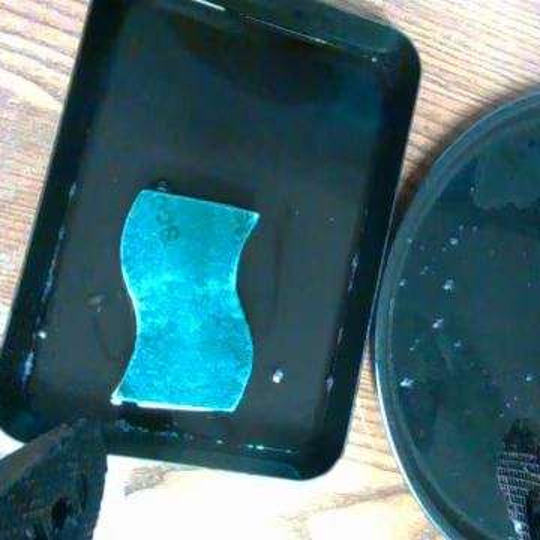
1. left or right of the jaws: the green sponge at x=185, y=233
left
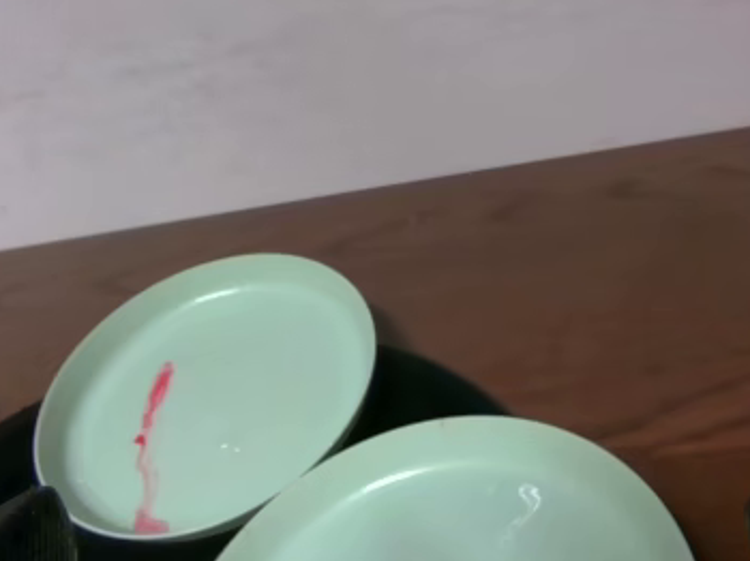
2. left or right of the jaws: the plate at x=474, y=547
right
